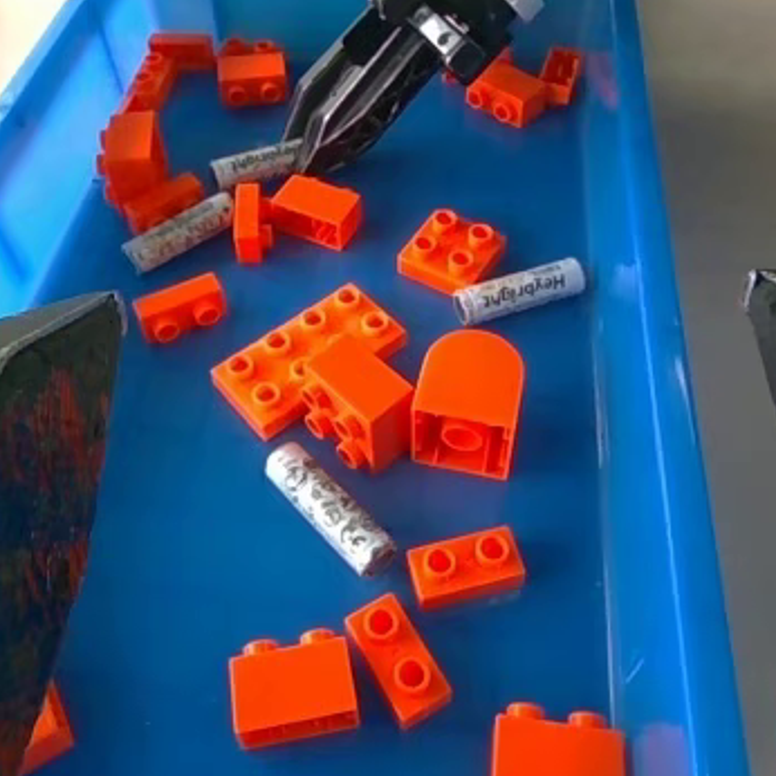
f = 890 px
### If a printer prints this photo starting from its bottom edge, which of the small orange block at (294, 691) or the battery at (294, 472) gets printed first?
The small orange block

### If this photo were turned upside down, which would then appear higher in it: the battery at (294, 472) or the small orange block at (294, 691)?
The small orange block

